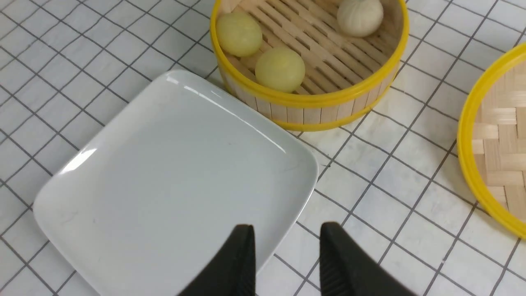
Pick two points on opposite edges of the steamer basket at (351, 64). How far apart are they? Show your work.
True span: about 19.1 cm
Edges: (218, 65), (397, 65)
Span in pixels = 397 - 218 = 179 px
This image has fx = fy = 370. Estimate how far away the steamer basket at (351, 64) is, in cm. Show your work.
Distance from the camera = focal length * true span / span in pixels = 370 * 19.1 / 179 = 39.5 cm
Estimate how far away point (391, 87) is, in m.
0.450
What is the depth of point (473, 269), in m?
0.354
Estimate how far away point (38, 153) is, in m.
0.451
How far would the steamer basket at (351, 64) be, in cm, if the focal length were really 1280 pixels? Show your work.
Distance from the camera = focal length * true span / span in pixels = 1280 * 19.1 / 179 = 136.6 cm
